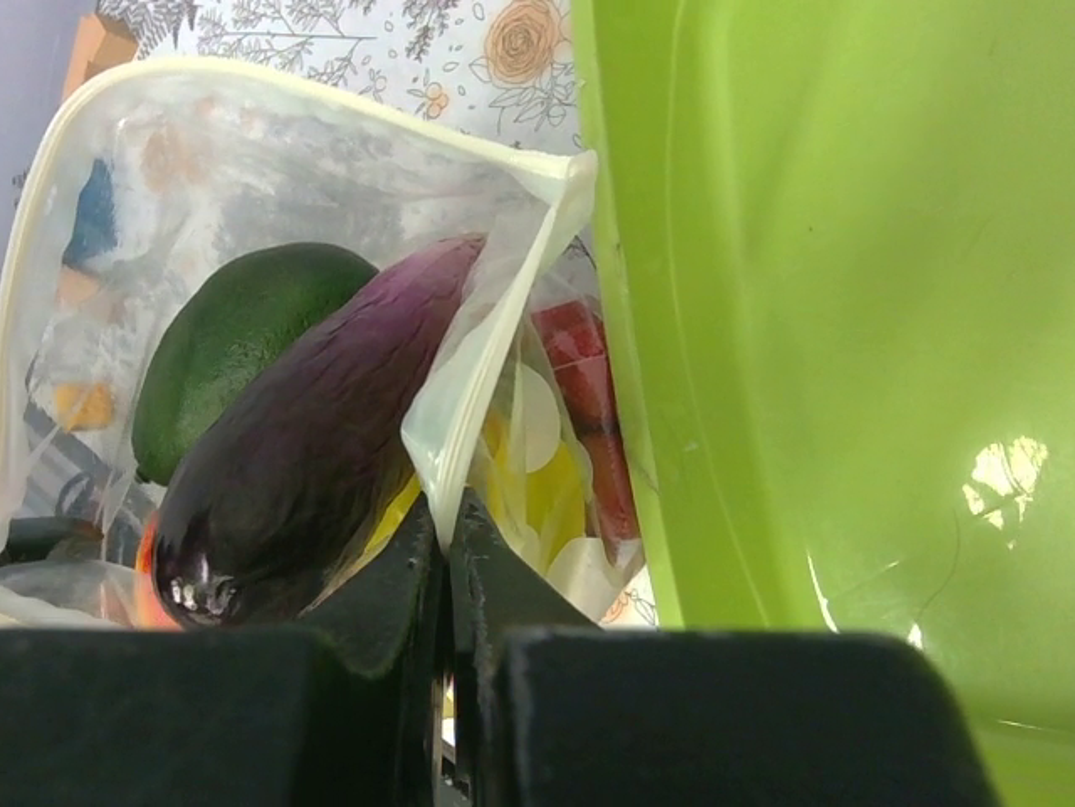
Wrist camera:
> Identify whichever of the purple eggplant and the lime-green tray lies farther from the camera.
lime-green tray
> Is the purple eggplant more than 8 cm wide, edge to edge? Answer yes or no.
No
> Please estimate the real-world length of the purple eggplant, taking its longest visible dimension. [centimetres] Leave out the unit.
9.1
